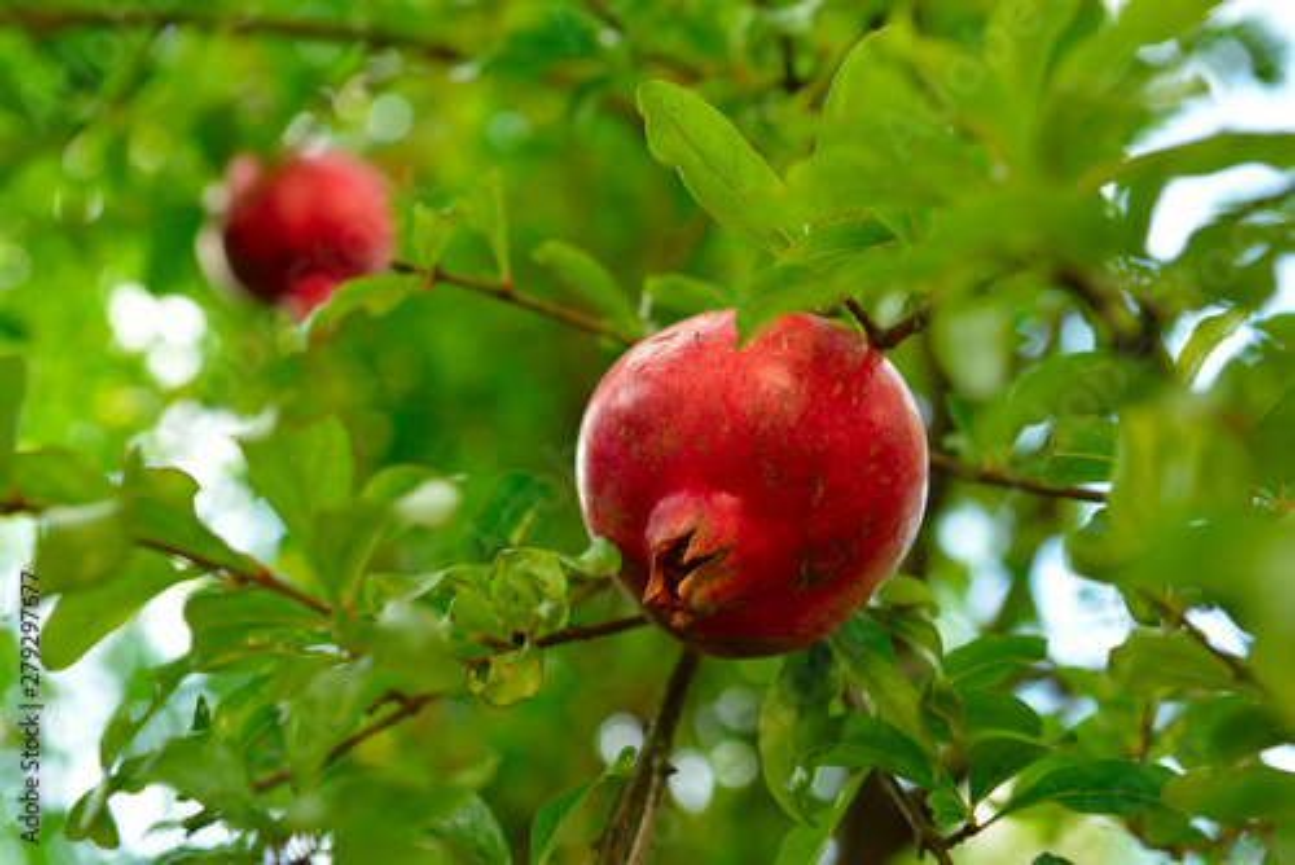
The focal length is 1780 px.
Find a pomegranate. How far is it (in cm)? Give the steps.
Location: (752, 480)
Opposite edges: (581, 493), (925, 464)
Apparent size = sqrt((925 - 581)^2 + (493 - 464)^2) = 345 px
True size: about 8.4 cm
Distance = focal length * true size / apparent size = 1780 * 8.4 / 345 = 43.3 cm
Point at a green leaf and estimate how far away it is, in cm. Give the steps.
Location: (1096, 788)
Opposite edges: (995, 814), (1174, 775)
Apparent size = sqrt((1174 - 995)^2 + (814 - 775)^2) = 183 px
True size: about 4.8 cm
Distance = focal length * true size / apparent size = 1780 * 4.8 / 183 = 46.7 cm
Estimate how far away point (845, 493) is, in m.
0.427
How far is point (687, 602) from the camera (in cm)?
43.2
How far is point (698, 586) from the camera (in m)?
0.429
